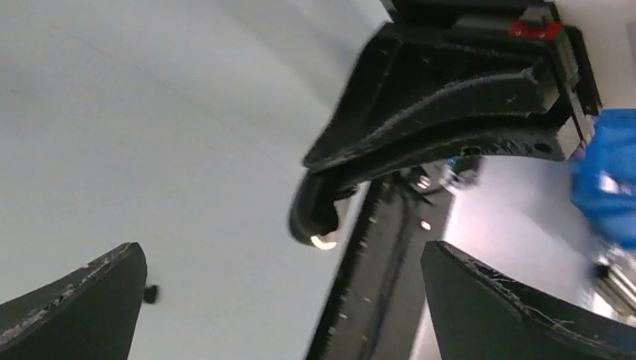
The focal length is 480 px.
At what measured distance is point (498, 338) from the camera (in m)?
0.095

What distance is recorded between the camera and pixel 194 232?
0.429 m

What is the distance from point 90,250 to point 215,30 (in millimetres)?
246

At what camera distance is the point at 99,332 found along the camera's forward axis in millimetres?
108

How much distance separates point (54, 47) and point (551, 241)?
753 millimetres

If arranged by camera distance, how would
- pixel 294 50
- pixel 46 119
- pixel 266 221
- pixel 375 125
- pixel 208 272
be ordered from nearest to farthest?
pixel 375 125, pixel 46 119, pixel 208 272, pixel 266 221, pixel 294 50

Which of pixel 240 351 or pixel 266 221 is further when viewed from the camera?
pixel 266 221

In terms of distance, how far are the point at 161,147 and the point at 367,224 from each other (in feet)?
0.827

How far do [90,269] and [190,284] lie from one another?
319mm

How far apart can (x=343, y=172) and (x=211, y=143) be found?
0.230 meters

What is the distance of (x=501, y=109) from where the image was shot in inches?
8.19

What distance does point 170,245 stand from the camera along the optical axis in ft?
1.356

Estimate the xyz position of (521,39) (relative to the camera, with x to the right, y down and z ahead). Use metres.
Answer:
(0.078, -0.054, 0.191)

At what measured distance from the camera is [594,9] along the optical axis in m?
0.180

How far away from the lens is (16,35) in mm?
365

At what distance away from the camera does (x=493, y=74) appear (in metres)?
0.199

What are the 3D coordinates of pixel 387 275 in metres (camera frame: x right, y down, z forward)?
(0.080, 0.112, 0.562)

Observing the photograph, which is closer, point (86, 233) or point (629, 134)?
point (86, 233)

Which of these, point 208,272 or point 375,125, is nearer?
point 375,125

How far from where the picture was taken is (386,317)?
1.792ft

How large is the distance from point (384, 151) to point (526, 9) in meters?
0.089

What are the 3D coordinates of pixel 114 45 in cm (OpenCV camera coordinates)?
(-18.0, -11.9, 41.3)

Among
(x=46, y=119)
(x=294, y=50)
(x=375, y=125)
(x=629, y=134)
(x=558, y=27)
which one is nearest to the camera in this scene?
(x=558, y=27)
